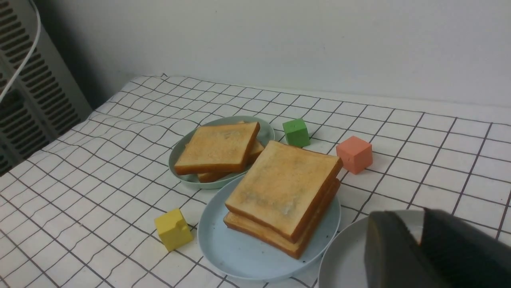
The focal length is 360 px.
spatial distance the top slice at x=279, y=192 to the grey plate at x=341, y=268	0.112 m
depth reading for the grey plate at x=341, y=268	0.396 m
the green plate at x=266, y=133 vs the top slice at x=279, y=192 farther	the green plate
spatial distance the green plate at x=266, y=133 to the yellow cube at x=173, y=229	0.244 m
